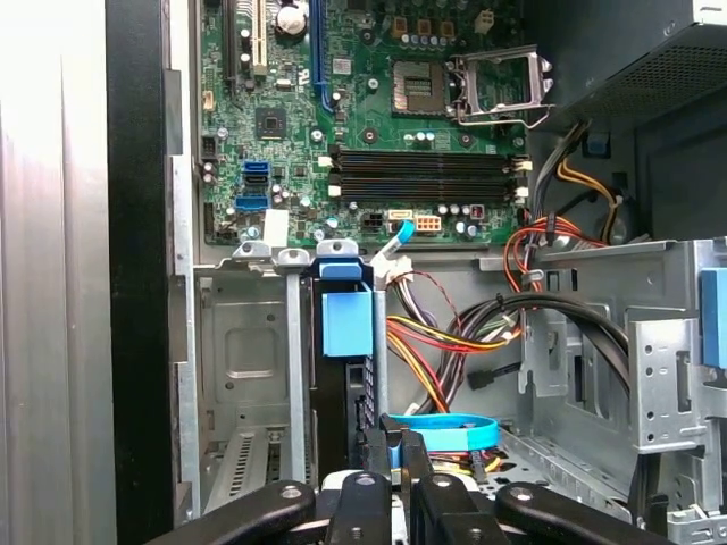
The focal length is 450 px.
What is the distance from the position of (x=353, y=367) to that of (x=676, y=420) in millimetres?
152

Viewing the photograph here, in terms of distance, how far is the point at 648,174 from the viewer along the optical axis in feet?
1.203

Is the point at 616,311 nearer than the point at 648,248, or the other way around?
the point at 648,248

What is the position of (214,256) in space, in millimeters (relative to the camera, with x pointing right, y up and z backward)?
(-104, 16, -313)

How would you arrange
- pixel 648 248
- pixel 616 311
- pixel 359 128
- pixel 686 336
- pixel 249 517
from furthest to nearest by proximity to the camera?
1. pixel 359 128
2. pixel 616 311
3. pixel 648 248
4. pixel 686 336
5. pixel 249 517

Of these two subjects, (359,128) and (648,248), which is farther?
(359,128)

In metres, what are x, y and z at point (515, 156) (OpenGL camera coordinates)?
(0.113, 0.092, -0.334)

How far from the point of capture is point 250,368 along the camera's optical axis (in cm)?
32.7

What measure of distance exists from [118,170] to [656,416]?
24.5cm

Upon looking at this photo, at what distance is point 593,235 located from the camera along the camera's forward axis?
36.9cm

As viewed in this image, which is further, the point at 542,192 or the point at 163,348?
the point at 542,192

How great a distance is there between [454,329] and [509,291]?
0.078m

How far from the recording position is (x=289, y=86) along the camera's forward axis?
318 mm

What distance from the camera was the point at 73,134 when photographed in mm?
314

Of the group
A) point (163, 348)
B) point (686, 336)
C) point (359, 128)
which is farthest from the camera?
point (359, 128)

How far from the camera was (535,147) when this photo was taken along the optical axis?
14.27 inches

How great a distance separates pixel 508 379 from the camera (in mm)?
361

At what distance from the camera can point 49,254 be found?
0.310 metres

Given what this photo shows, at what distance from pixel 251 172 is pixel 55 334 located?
0.178m

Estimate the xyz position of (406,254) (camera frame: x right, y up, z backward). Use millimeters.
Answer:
(32, 18, -345)

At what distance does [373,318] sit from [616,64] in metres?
0.218

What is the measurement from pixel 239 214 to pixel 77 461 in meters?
0.207

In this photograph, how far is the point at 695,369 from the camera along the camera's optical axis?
0.207m
